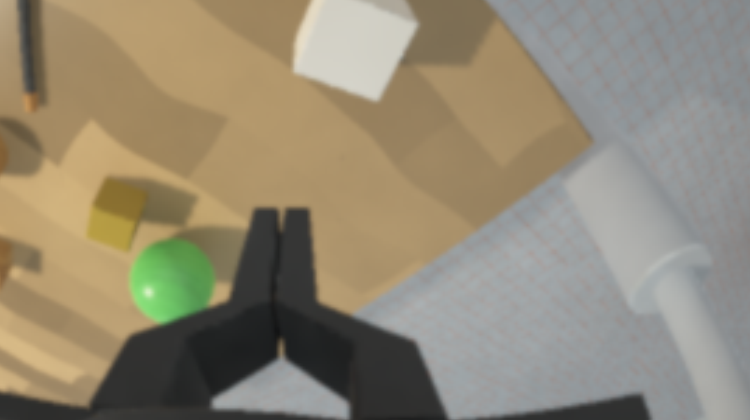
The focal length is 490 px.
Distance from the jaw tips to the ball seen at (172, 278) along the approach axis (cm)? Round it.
11 centimetres from the fingertips.
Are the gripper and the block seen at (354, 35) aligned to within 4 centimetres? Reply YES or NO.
YES.
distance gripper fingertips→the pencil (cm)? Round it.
Approximately 21 centimetres.
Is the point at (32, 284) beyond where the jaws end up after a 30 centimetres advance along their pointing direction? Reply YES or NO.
NO.
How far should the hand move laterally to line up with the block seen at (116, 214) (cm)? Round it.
11 centimetres left or so.
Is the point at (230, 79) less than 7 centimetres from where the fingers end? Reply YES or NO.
NO.
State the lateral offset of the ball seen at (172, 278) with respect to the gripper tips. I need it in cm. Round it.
8 centimetres left, more or less.
